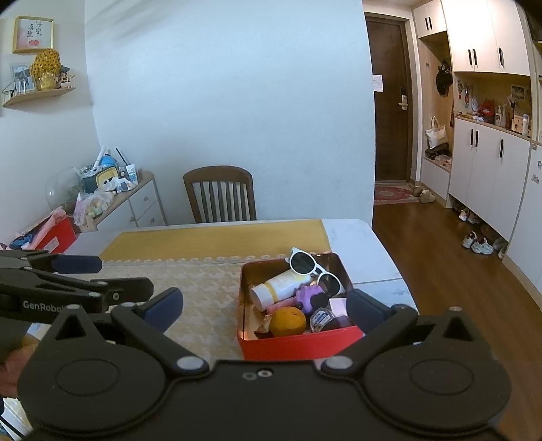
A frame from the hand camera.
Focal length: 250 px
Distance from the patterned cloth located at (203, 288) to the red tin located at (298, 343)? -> 10.2 inches
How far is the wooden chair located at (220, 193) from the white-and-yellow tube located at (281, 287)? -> 40.2 inches
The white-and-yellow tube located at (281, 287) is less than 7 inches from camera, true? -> No
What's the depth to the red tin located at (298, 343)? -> 12.0 inches
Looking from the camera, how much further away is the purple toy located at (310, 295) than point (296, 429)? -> 13.5 inches
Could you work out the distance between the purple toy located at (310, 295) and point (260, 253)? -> 8.9 inches
